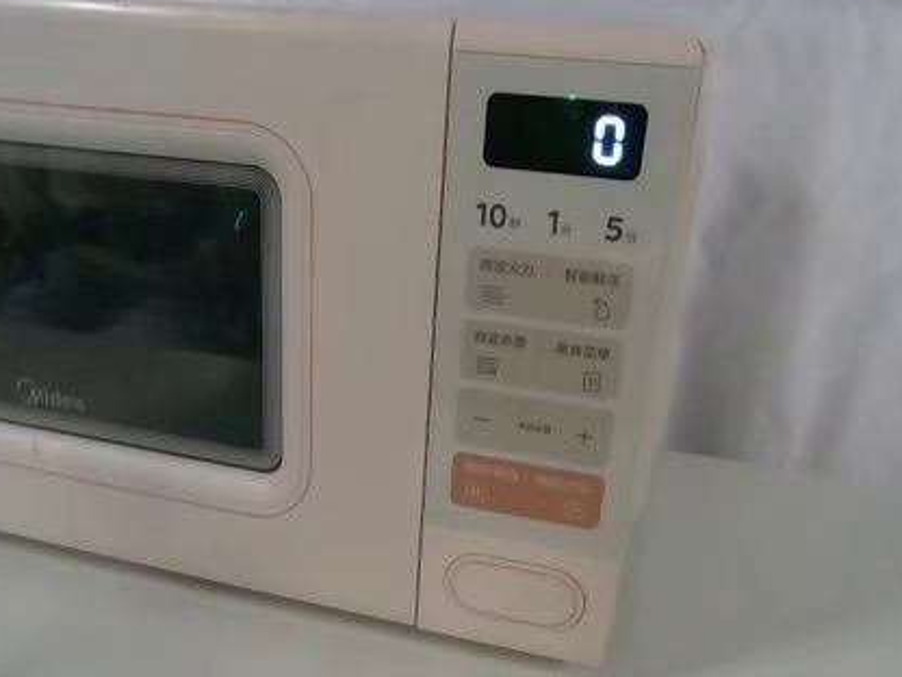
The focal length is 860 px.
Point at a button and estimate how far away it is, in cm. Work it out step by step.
Pixel: (499, 589)
Opposite edges: (444, 577), (585, 605)
Size in pixels = √((585 - 444)² + (605 - 577)²) = 144 px
Physical size ≈ 5.8 cm
Distance = focal length × physical size / size in pixels = 860 × 5.8 / 144 = 34.6 cm
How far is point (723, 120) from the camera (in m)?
0.59
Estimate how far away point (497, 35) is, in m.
0.27
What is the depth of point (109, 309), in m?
0.35
